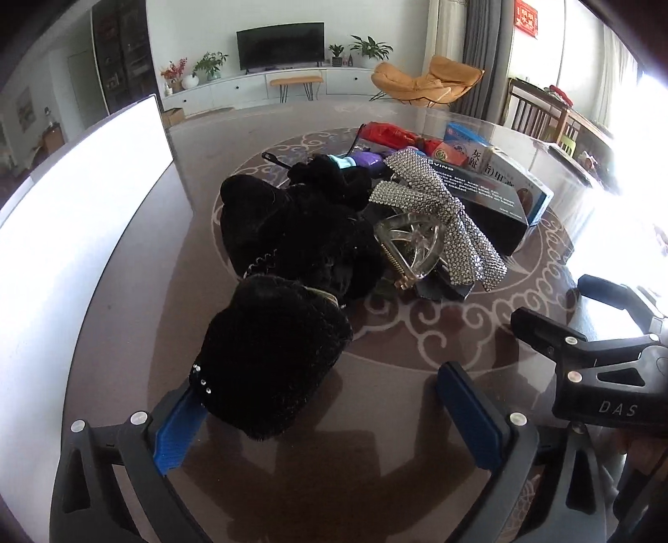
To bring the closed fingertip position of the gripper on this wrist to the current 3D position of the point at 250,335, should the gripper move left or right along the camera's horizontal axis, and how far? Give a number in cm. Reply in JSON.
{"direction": "left", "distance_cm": 2.2}

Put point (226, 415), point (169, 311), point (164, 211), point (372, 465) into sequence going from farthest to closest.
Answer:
point (164, 211) > point (169, 311) > point (372, 465) > point (226, 415)

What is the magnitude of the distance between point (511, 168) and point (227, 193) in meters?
0.243

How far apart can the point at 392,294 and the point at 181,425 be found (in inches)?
4.78

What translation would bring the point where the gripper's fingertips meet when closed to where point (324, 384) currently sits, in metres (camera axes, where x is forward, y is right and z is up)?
(-0.018, -0.001, -0.008)

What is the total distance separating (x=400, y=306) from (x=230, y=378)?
0.320 feet

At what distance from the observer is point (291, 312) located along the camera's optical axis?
6.9 centimetres

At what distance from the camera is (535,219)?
18.1 centimetres

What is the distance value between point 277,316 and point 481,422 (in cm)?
7.6

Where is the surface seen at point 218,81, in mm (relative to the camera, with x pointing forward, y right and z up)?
(1811, -1119, 2139)

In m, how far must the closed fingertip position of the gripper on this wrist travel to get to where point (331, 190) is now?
0.093

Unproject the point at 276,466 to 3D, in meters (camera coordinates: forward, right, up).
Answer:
(0.090, -0.022, -0.075)

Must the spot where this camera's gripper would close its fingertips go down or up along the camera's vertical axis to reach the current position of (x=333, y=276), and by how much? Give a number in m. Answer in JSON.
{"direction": "up", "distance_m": 0.040}

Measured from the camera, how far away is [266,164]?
0.237 metres

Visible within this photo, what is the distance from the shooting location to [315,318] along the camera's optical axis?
71 mm

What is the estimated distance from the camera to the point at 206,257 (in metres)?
0.159

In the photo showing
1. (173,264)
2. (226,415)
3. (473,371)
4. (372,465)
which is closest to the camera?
(226,415)

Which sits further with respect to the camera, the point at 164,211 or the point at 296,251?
the point at 164,211

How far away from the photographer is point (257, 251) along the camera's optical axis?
13.0cm

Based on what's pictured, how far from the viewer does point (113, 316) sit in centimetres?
13.1

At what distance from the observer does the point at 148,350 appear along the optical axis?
119 mm

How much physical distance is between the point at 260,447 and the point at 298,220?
0.336 feet

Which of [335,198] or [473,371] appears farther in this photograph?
[335,198]

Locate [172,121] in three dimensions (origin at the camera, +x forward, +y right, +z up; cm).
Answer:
(181.9, -155.7, 169.6)

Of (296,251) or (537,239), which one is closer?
(296,251)

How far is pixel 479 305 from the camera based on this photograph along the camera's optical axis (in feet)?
0.447

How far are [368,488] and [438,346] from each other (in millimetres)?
78
